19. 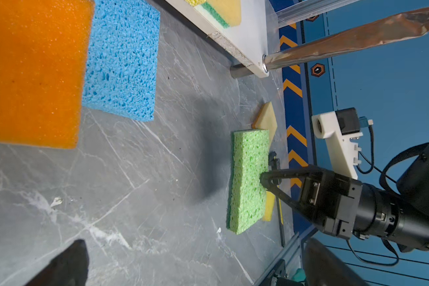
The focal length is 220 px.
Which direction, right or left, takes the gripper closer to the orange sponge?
Left.
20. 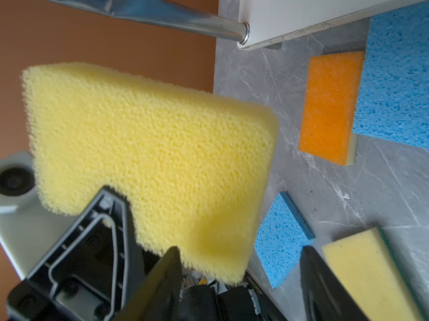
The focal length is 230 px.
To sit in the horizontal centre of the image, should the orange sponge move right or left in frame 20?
Left.
